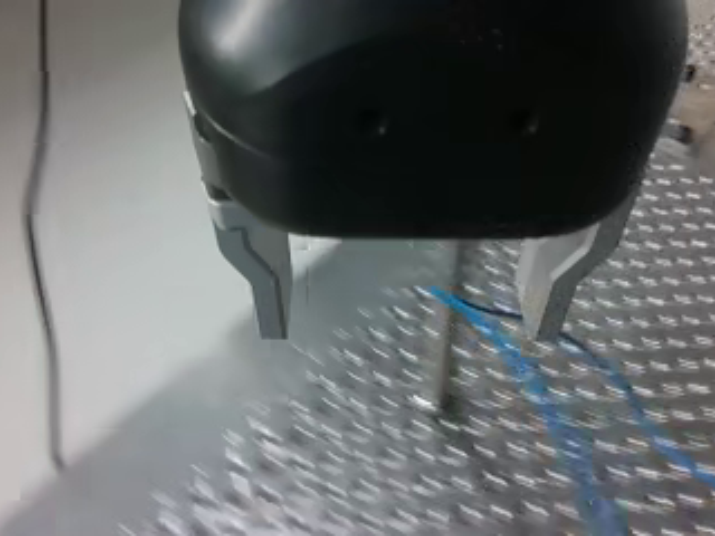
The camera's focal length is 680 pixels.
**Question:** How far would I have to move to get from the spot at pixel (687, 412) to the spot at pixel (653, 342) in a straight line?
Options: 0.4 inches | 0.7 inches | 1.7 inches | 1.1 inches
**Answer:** 1.7 inches

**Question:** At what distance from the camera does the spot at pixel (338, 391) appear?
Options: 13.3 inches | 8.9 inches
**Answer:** 13.3 inches

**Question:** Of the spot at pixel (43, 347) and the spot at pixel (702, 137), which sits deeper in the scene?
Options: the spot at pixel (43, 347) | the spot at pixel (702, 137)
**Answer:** the spot at pixel (702, 137)

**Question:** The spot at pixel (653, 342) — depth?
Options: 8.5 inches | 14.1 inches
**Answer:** 14.1 inches

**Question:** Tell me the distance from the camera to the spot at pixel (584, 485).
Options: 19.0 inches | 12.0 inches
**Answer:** 12.0 inches

